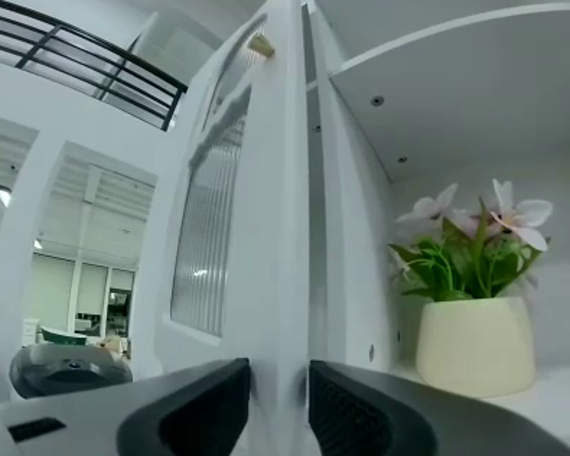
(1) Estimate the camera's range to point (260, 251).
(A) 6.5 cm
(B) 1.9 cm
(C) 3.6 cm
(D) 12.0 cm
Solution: D
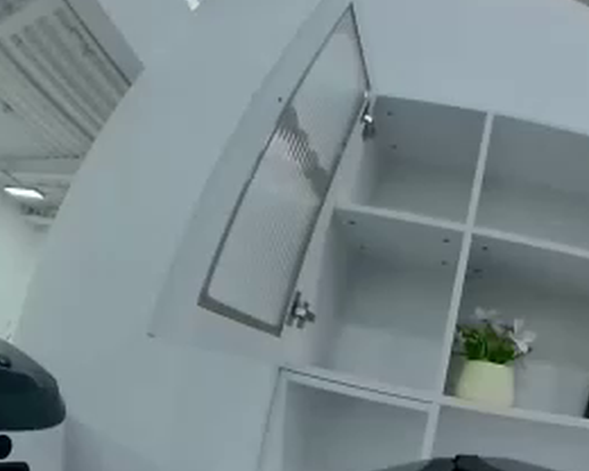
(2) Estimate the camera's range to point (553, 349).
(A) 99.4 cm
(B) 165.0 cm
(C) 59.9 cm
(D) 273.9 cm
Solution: C
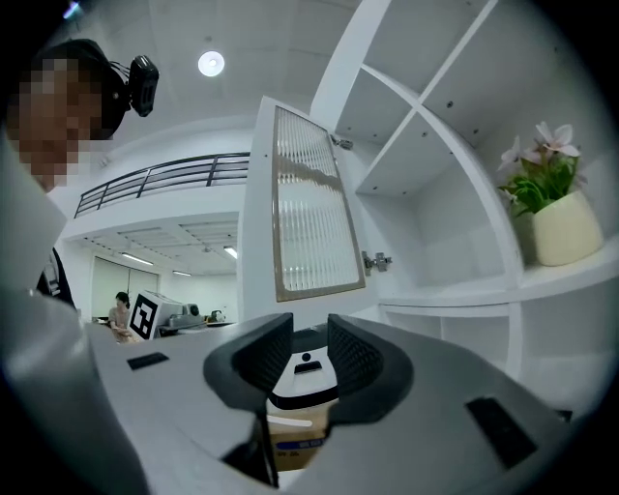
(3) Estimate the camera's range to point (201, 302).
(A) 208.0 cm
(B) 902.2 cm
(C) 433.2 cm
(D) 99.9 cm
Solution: C
